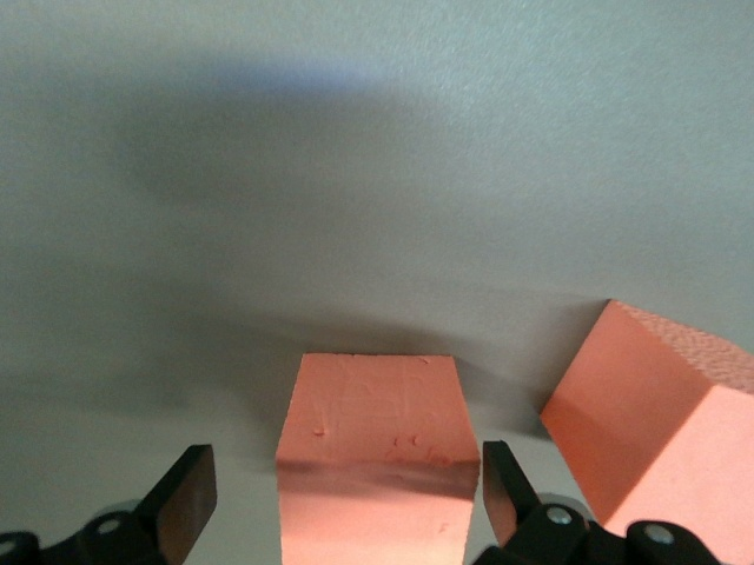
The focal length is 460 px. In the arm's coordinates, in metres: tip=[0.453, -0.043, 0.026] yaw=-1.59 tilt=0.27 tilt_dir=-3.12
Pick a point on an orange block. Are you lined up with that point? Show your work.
Orange block: pixel (374, 453)
Going straight down, the gripper lands at: (349, 450)
Gap right in the picture ~ 0.009 m
Gap up in the picture ~ 0.017 m
Picture right, in the arm's axes = (cos(yaw), sin(yaw)) = (cos(-1.59), sin(-1.59)) = (-0.019, -1.000)
Picture up, in the arm's axes = (-sin(yaw), cos(yaw)) = (1.000, -0.019)
Move = gap right * picture right + gap up * picture up = 0.009 * (-0.019, -1.000) + 0.017 * (1.000, -0.019) = (0.017, -0.009) m
Target = tip + move = (0.453, -0.043) + (0.017, -0.009) = (0.470, -0.052) m
Distance to move = sqrt(0.017**2 + (-0.009)**2) = 0.019 m
Lined up (within 0.02 m)? 0.019 < 0.02, so yes
